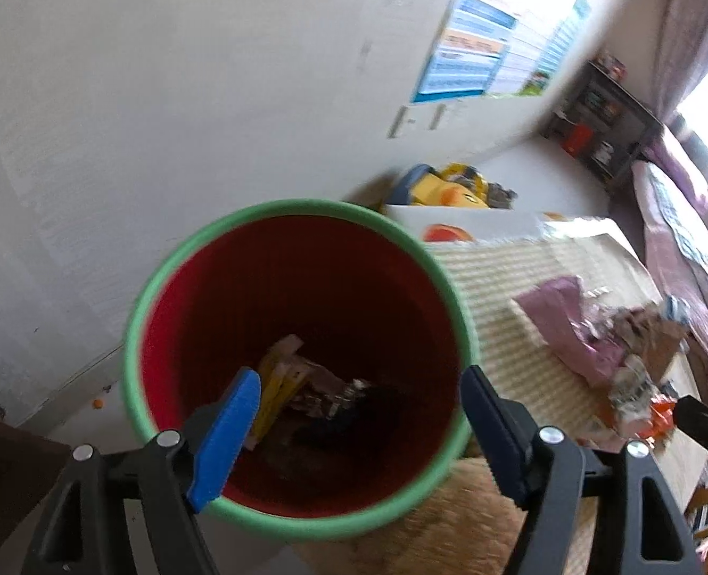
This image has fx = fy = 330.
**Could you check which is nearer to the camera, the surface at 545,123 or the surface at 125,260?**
surface at 125,260

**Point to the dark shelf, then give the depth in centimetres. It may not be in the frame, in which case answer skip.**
604,117, 166.1 cm

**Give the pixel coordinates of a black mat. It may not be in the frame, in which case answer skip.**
skip

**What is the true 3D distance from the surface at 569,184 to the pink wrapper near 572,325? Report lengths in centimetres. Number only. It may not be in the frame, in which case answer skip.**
184.5

